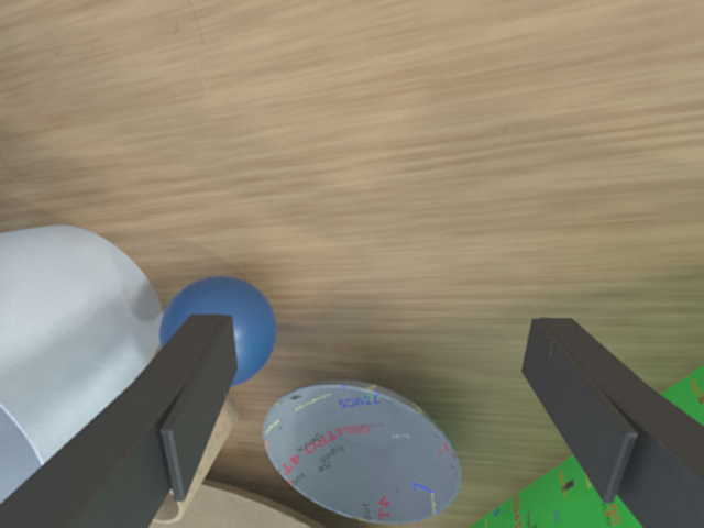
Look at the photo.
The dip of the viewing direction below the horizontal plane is 58°.
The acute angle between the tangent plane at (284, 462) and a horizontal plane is 61°.
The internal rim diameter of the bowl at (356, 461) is 0.08 metres.
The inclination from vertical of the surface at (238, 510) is 90°.
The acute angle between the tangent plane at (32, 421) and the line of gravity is 1°.
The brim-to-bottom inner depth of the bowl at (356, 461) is 0.02 metres.
